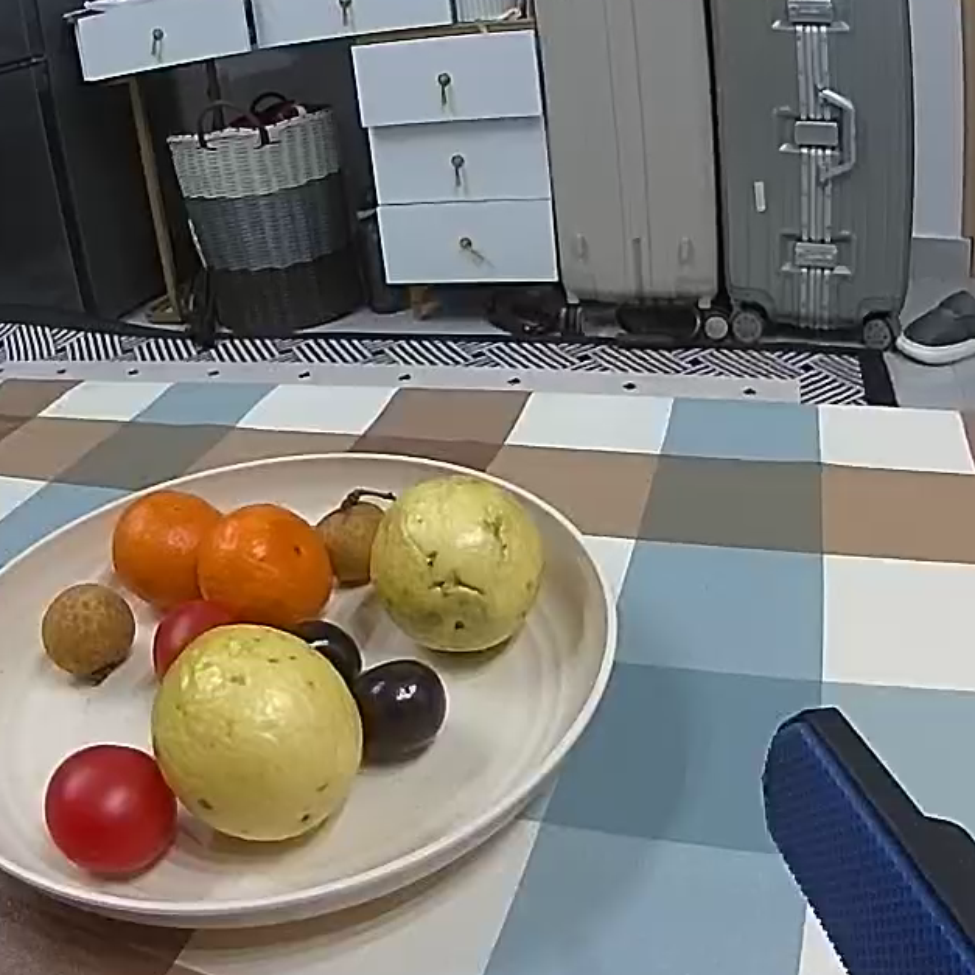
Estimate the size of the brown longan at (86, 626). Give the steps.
Actual span: about 3.0 cm
Opposite edges: (57, 594), (120, 665)
Span in the image = sqrt((120 - 57)^2 + (665 - 594)^2) = 95 px
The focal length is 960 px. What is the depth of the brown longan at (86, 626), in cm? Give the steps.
Depth = focal length * actual span / span in the image = 960 * 3.0 / 95 = 30.3 cm
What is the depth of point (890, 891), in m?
0.072
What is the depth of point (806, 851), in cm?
9.1
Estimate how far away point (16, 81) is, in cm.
196.1
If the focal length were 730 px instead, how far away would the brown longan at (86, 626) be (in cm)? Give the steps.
Depth = focal length * actual span / span in the image = 730 * 3.0 / 95 = 23.1 cm
